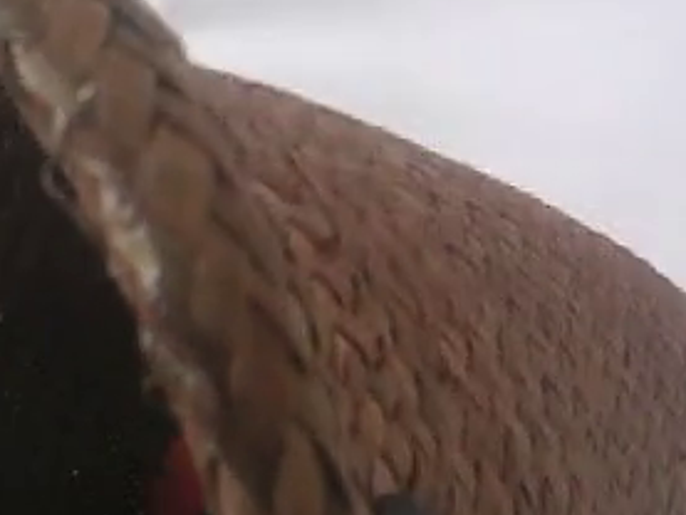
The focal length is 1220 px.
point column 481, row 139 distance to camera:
68.2cm
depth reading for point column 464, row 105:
71.2cm
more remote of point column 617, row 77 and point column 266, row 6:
Point column 266, row 6
